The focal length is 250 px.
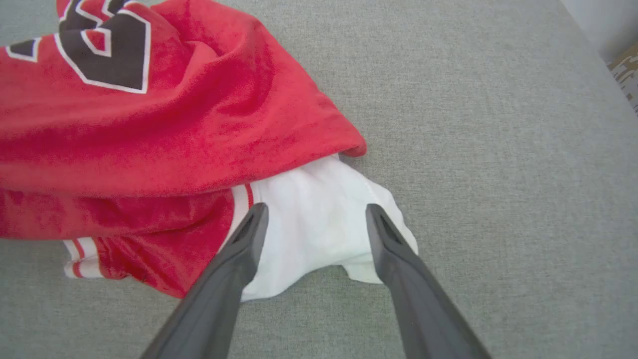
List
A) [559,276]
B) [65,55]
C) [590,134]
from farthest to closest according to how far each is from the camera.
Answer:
[590,134] > [559,276] > [65,55]

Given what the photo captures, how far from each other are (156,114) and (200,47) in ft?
0.179

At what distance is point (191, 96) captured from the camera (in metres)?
0.122

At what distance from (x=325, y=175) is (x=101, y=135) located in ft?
0.364

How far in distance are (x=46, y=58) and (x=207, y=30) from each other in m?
0.087

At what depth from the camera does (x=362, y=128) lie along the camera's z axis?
0.176 meters

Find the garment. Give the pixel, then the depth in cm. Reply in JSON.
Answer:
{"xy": [174, 124], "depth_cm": 12.3}

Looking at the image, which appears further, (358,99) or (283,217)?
(358,99)

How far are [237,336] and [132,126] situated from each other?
0.128 meters

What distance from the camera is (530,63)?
0.682 ft

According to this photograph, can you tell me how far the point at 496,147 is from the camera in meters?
0.174

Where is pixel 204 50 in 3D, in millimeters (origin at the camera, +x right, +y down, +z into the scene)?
(-65, -74, 140)

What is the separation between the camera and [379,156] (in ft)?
0.555

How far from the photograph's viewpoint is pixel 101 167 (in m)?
0.114

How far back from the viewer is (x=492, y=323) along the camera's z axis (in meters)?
0.141

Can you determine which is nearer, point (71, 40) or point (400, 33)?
point (71, 40)

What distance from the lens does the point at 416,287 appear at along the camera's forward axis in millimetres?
70

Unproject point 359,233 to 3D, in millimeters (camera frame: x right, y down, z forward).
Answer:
(23, 30, 135)
